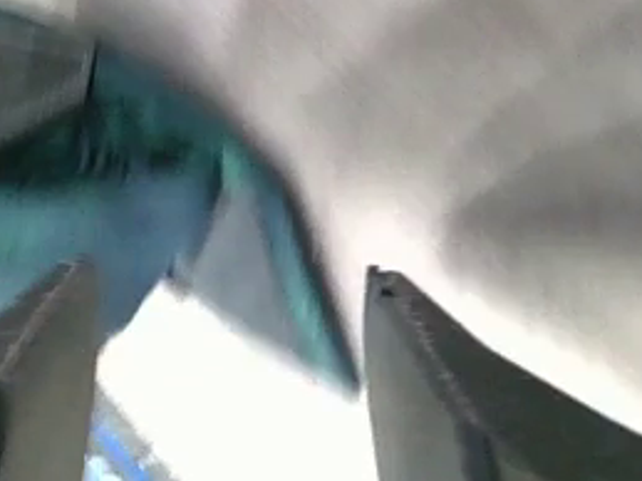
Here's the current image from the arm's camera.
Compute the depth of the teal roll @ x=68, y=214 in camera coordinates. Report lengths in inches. Looks like 6.9 inches.
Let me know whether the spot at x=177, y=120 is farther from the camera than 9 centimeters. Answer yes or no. Yes
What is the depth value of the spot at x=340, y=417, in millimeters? About 231 millimeters from the camera.
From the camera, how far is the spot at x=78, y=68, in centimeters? 18.3 centimeters, roughly.
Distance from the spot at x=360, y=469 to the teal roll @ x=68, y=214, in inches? Around 4.2 inches, point to point.
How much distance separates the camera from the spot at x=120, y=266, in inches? 7.3 inches.
